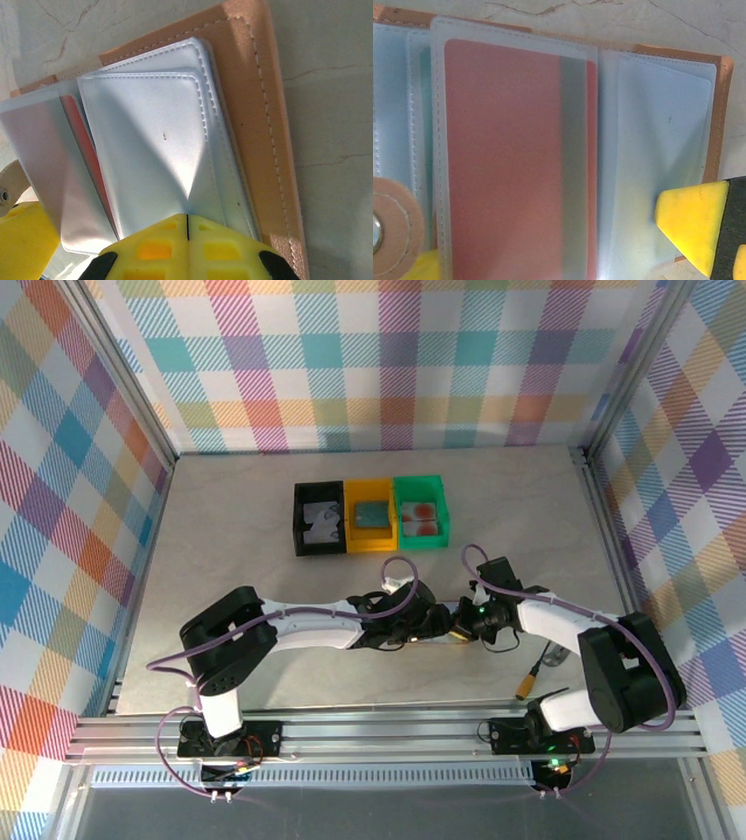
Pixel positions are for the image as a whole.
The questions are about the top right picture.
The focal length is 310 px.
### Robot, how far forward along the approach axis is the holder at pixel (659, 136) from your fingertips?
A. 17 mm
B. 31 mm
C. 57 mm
C

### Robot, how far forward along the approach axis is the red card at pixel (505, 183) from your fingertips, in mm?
12 mm

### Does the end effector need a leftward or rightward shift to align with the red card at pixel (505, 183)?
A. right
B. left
B

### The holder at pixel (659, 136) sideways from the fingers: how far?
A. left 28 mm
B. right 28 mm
B

